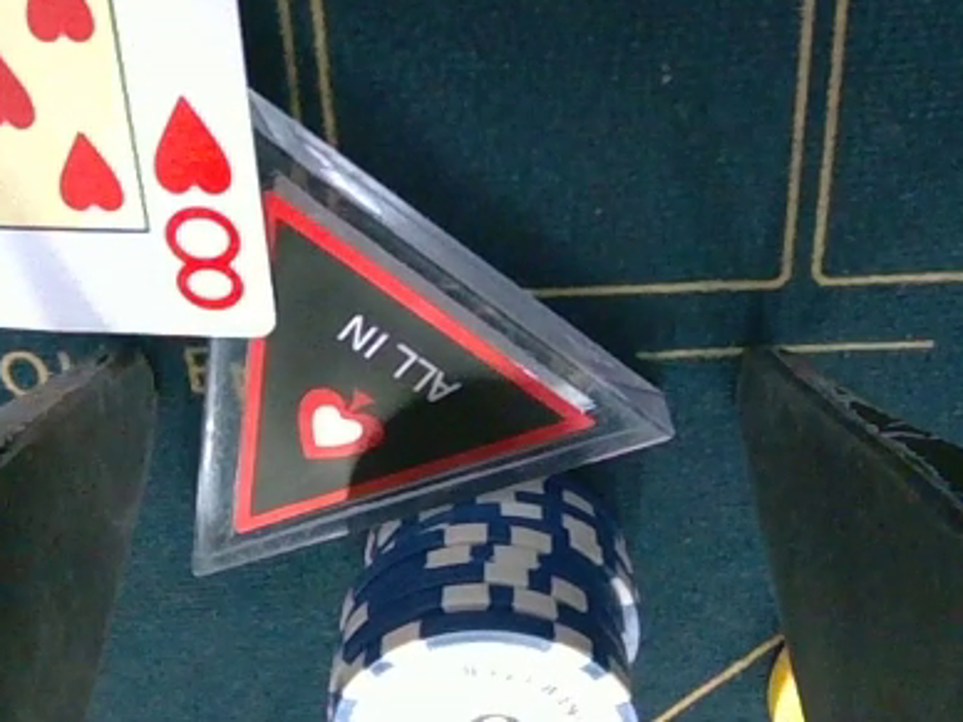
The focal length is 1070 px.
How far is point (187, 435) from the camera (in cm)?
15.7
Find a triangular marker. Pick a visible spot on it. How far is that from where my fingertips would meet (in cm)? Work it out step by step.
Where the fingertips would meet: pixel (439, 375), depth: about 14.9 cm
Triangular marker: pixel (415, 395), depth: about 14.1 cm
Ahead = object depth - fingertip depth = 14.1 - 14.9 = -0.8 cm
Right of the fingertips: about -0.3 cm
Down from the fingertips: about 0.2 cm
Straight-line distance = sqrt(ahead^2 + right^2 + down^2) = sqrt((-0.8)^2 + (-0.3)^2 + 0.2^2) = 0.9 cm
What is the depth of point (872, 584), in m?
0.103
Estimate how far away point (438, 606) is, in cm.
13.2
